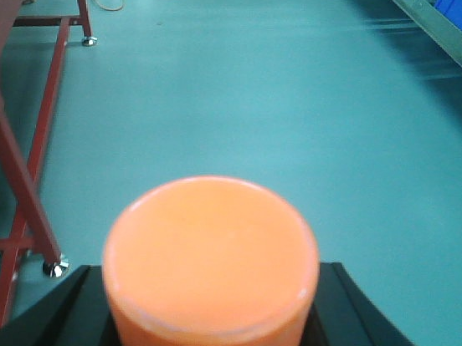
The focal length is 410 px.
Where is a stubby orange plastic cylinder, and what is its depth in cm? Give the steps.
Pixel: (209, 251)
Edges: (104, 284), (316, 284)
Size in pixels = 316 - 104 = 212 px
Real size ≈ 4.8 cm
Distance = focal length * real size / size in pixels = 410 * 4.8 / 212 = 9.3 cm
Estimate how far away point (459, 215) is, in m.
1.454
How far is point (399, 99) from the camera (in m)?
1.937
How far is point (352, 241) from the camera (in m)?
1.360
